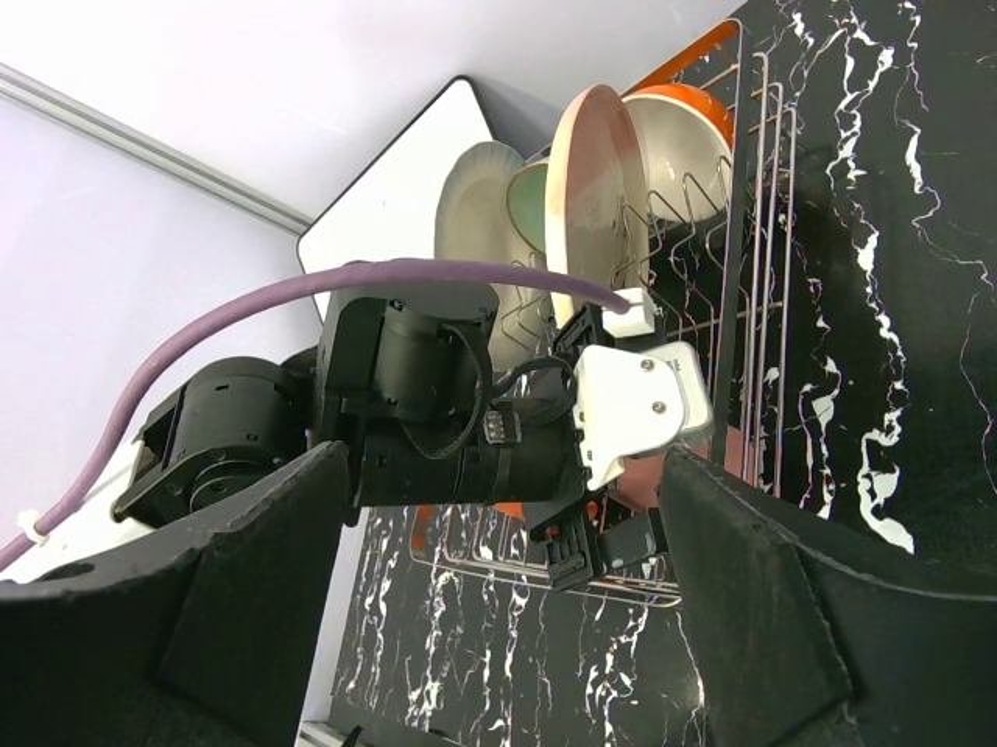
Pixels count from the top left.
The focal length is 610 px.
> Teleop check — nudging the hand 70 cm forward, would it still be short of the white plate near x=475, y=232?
Nope.
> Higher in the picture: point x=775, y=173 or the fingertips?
Point x=775, y=173.
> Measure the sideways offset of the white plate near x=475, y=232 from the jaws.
Left 2.3 cm.
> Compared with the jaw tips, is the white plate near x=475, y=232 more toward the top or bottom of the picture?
Top.
